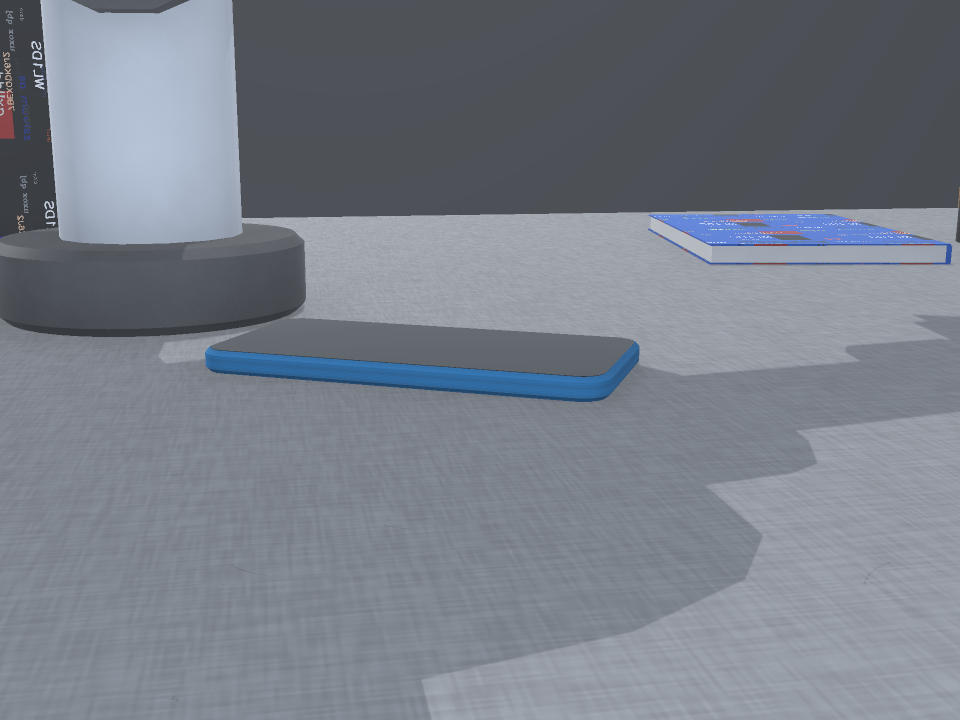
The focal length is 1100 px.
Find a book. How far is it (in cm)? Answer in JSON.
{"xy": [794, 240], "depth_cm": 69.4}
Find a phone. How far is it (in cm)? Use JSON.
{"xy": [431, 358], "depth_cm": 37.0}
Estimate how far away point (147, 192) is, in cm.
46.2
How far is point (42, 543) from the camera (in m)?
0.230
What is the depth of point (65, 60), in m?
0.455
